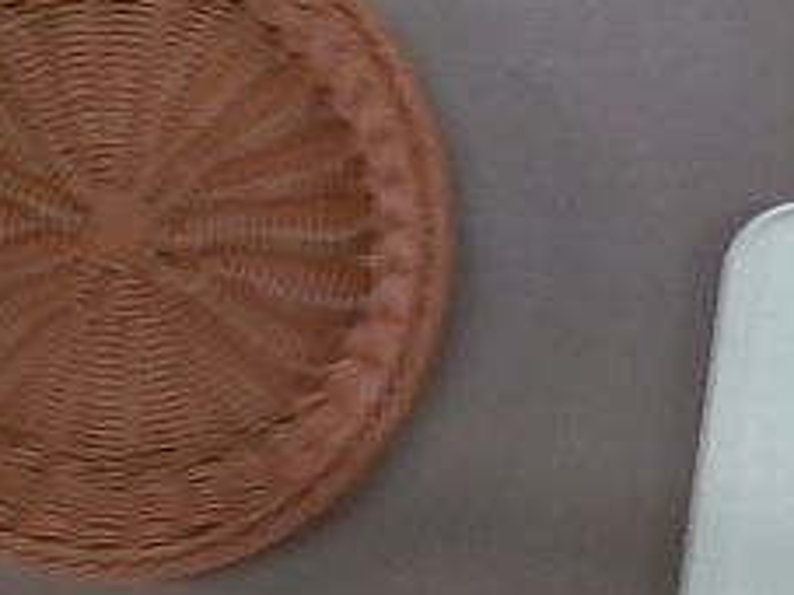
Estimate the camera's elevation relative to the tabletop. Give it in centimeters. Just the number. 61.0
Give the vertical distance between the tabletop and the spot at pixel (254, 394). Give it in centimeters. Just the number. 1.6
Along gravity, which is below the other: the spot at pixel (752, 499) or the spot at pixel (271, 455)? spot at pixel (752, 499)
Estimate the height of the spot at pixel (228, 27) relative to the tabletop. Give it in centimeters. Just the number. 1.5
